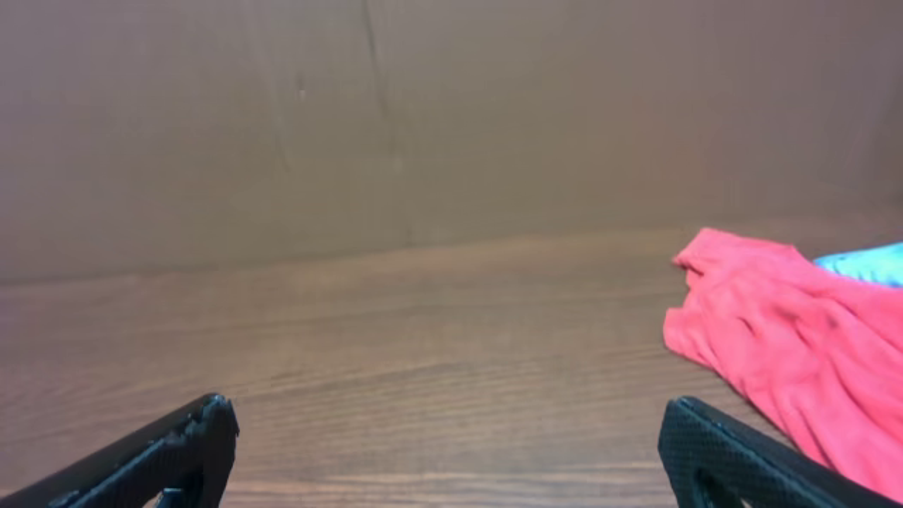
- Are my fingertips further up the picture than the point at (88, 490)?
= yes
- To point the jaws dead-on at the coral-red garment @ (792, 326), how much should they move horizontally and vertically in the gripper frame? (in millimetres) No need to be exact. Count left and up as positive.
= (-300, -153)
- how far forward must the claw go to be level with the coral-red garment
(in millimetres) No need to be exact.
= 265
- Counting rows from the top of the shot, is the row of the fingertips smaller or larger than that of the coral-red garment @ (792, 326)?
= larger
